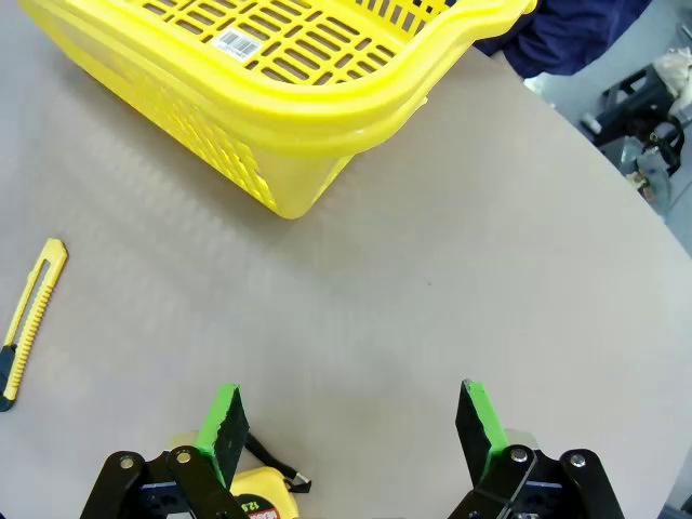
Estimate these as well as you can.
Need to know if the tape measure at [260, 492] is further from the camera than the yellow utility knife at [30, 319]. True or false? False
What's the depth of the spot at [489, 178] in this frame (mm)? 270 mm
depth from camera for the spot at [505, 252]
(Unit: mm) 260 mm
